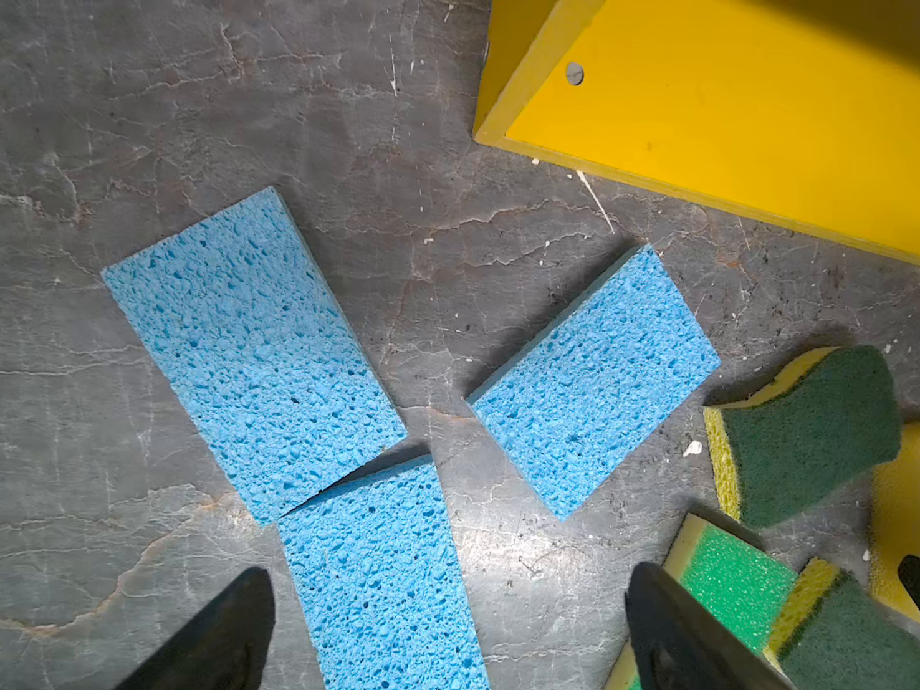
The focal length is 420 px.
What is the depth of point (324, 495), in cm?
19.6
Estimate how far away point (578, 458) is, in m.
0.214
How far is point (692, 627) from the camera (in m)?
0.074
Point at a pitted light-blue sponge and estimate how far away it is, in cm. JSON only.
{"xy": [226, 302], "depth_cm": 17.7}
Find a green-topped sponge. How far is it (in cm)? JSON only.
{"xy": [816, 427], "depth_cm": 23.3}
